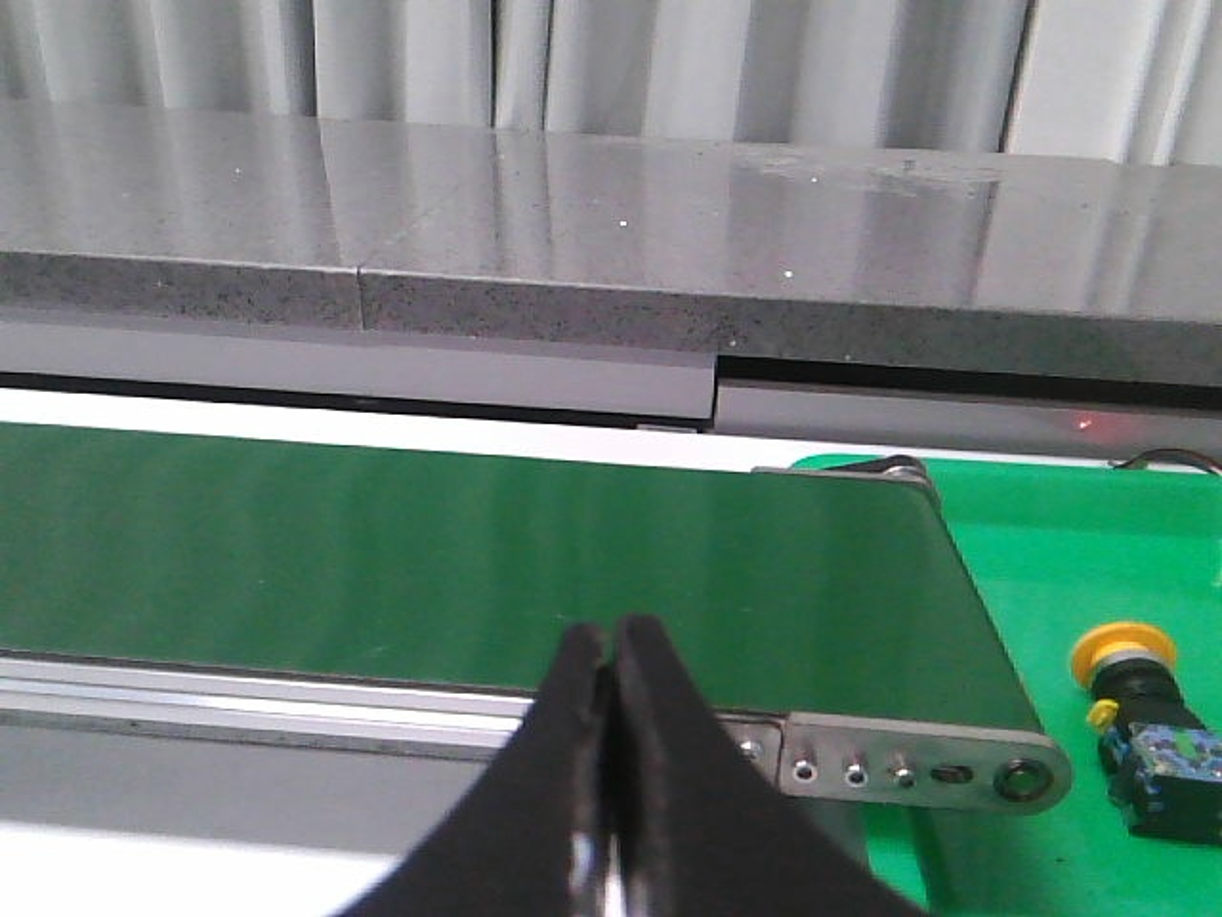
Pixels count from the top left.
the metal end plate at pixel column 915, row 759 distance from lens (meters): 0.27
